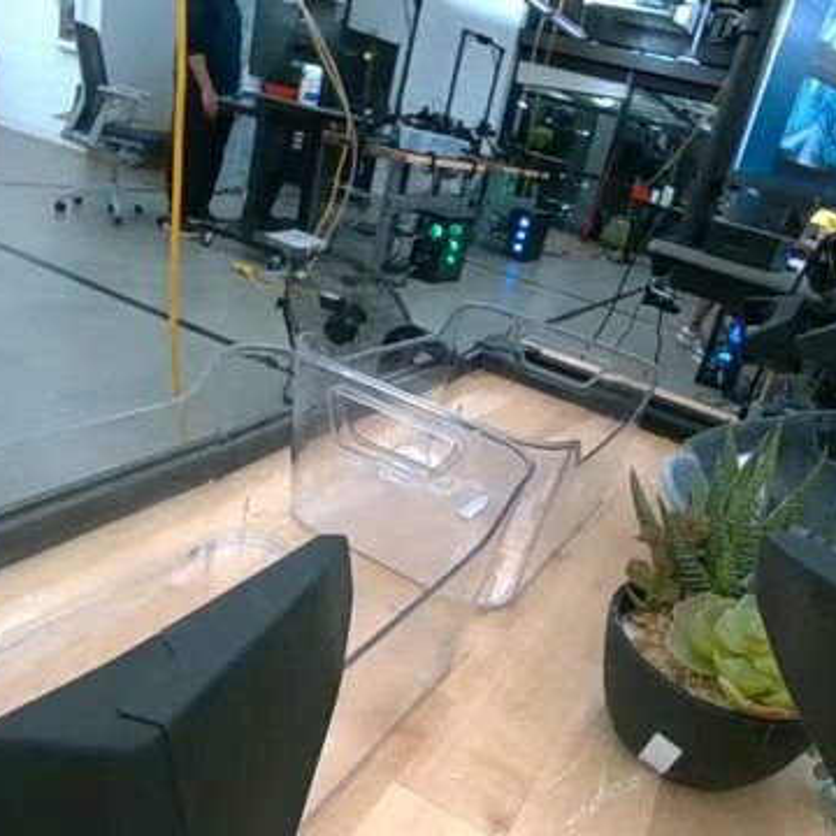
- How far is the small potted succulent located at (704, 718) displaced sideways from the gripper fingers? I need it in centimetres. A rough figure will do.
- 8 centimetres right
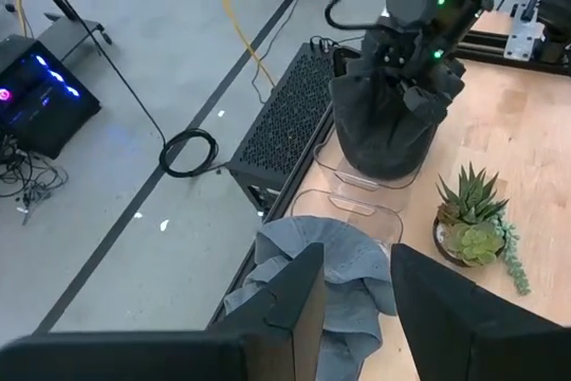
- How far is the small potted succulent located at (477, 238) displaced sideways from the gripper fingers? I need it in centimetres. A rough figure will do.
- 21 centimetres right
